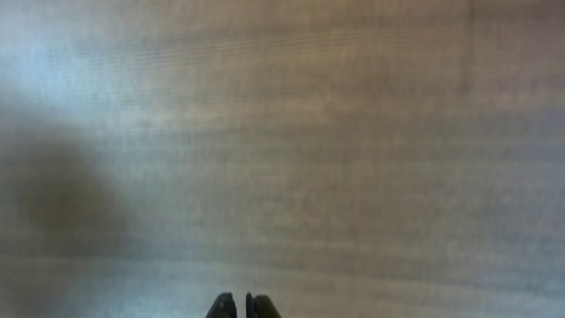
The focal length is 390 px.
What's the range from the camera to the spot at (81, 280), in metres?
About 0.253 m.
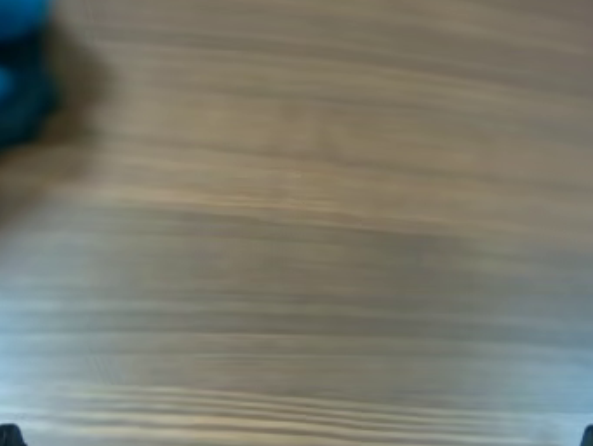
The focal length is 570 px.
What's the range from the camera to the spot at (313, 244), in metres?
About 0.390 m.
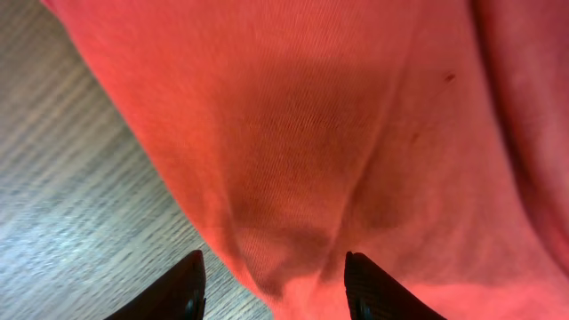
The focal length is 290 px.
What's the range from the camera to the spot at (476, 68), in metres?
About 0.108 m.
